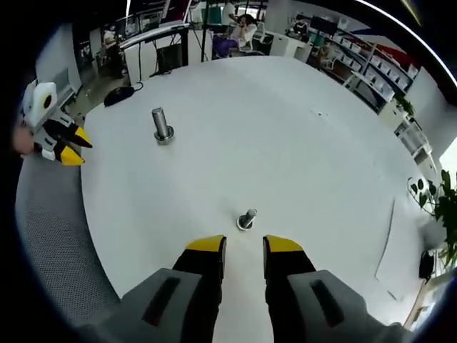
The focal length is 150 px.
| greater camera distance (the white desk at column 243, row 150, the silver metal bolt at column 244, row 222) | the white desk |
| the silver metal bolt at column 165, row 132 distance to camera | 23 centimetres |
